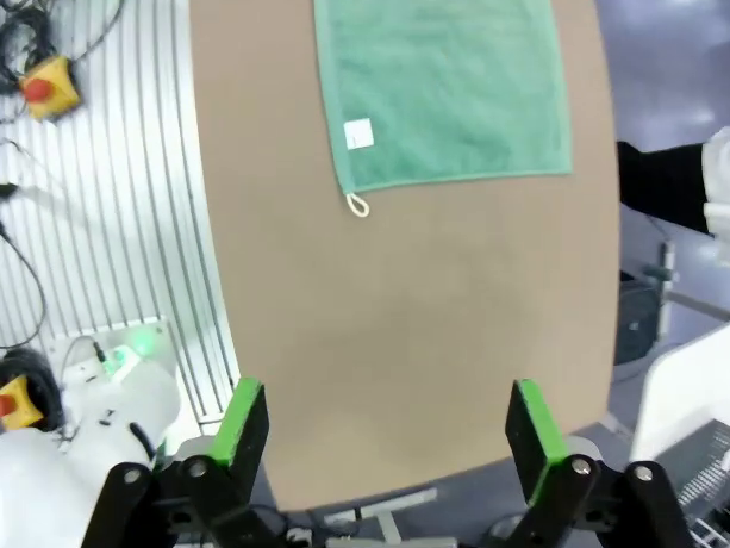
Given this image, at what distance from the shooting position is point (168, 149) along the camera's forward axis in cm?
58.4

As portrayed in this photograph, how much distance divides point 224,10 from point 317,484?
65.7cm

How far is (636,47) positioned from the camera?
1.52 metres

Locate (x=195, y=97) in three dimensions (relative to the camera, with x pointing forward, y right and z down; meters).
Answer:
(0.454, -0.200, -0.209)

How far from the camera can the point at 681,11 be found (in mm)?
1531

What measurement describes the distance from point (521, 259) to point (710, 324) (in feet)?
7.67

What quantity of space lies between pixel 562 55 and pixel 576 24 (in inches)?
2.74

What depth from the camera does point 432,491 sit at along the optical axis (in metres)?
1.76

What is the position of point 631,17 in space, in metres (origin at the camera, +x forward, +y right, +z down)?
(1.482, 1.239, -1.211)

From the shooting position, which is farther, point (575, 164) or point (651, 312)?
point (651, 312)

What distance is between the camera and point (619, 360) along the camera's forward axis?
1.28m

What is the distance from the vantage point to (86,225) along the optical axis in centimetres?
57.4

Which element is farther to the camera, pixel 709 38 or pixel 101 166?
pixel 709 38

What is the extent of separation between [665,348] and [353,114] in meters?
2.23

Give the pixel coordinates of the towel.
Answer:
(444,80)

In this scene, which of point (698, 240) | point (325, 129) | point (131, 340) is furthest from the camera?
point (698, 240)

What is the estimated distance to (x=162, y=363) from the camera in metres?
0.63

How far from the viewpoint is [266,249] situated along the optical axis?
50.7 centimetres
